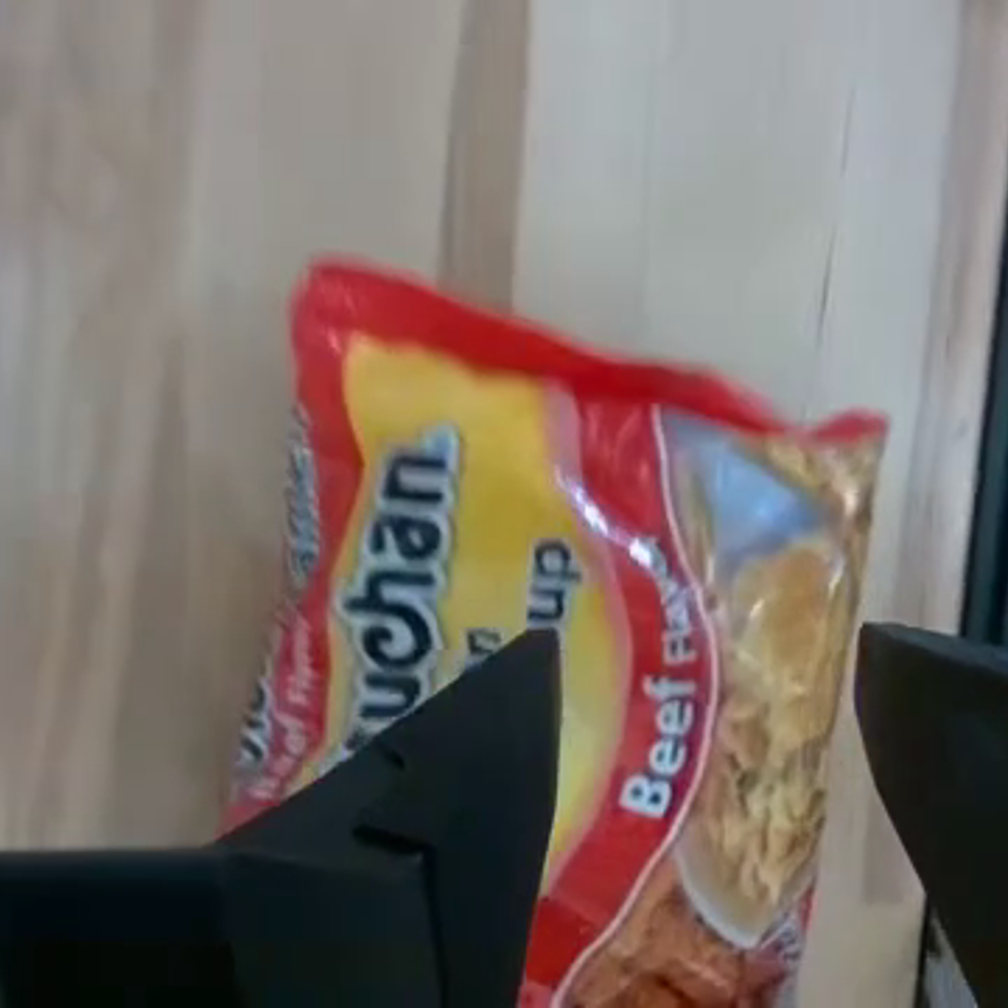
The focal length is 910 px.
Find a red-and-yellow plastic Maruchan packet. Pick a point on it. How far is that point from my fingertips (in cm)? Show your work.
Where the fingertips would meet: at (708, 672), depth: about 11.0 cm
Red-and-yellow plastic Maruchan packet: at (550, 485), depth: about 15.1 cm
Forward = object depth - fingertip depth = 15.1 - 11.0 = 4.1 cm
Right of the fingertips: about -2.2 cm
Down from the fingertips: about -2.4 cm
Straight-line distance = sqrt(forward^2 + right^2 + down^2) = sqrt(4.1^2 + (-2.2)^2 + (-2.4)^2) = 5.2 cm
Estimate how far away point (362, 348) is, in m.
0.15
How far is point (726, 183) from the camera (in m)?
0.20
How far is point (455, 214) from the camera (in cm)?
17.7
